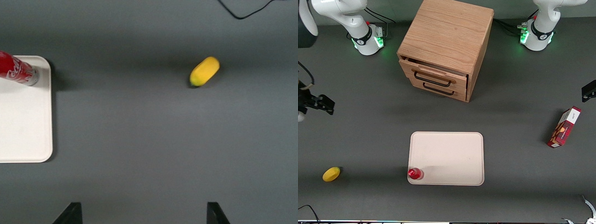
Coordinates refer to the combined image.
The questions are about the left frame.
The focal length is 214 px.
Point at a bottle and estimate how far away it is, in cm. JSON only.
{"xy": [7, 66], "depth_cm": 42.0}
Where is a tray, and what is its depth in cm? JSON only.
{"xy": [15, 122], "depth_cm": 53.5}
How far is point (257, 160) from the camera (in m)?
0.58
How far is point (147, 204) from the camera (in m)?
0.57
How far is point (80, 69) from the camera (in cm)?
53.9
